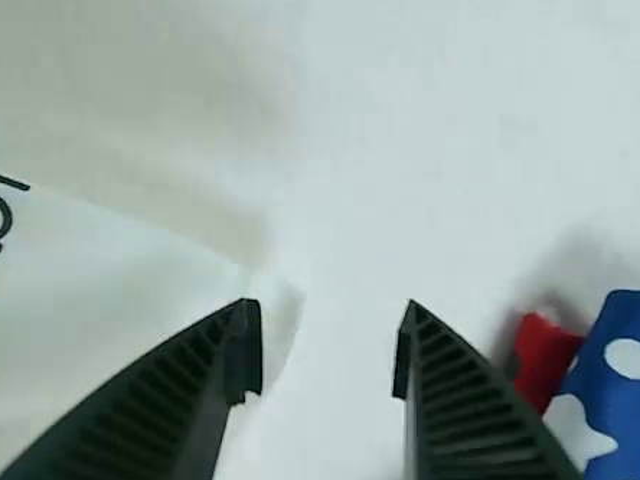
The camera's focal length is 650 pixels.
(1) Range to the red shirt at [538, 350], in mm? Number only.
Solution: 178
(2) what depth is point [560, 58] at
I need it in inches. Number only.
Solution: 7.0
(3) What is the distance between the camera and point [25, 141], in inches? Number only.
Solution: 6.5
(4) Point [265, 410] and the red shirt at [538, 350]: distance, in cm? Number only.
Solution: 7.7
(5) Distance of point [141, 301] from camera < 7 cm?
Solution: no
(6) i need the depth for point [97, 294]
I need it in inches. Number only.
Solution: 6.8
